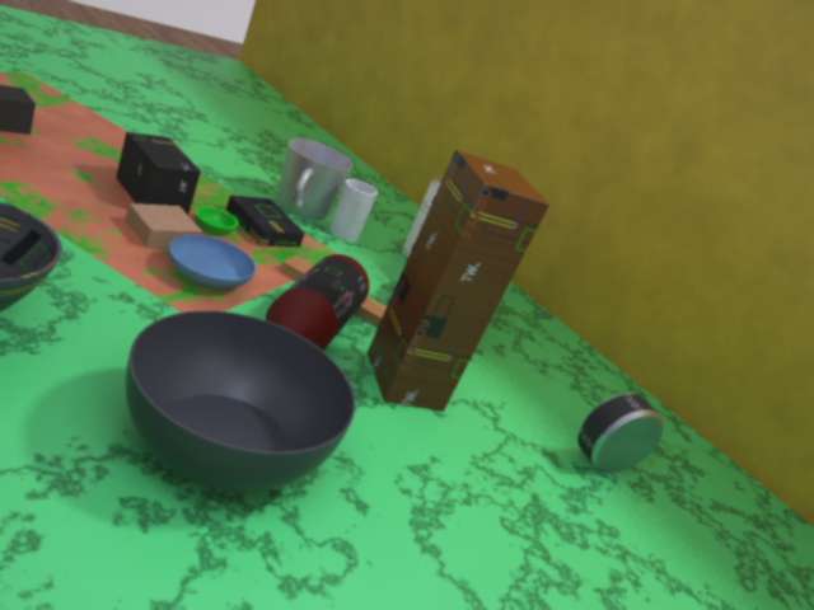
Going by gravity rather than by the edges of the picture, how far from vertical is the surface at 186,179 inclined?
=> 0°
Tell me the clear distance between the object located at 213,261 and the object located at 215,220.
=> 53 mm
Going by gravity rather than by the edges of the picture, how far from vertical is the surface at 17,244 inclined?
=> 29°
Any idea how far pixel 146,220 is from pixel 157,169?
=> 73 mm
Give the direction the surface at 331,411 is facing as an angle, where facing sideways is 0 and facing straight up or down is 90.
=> 18°
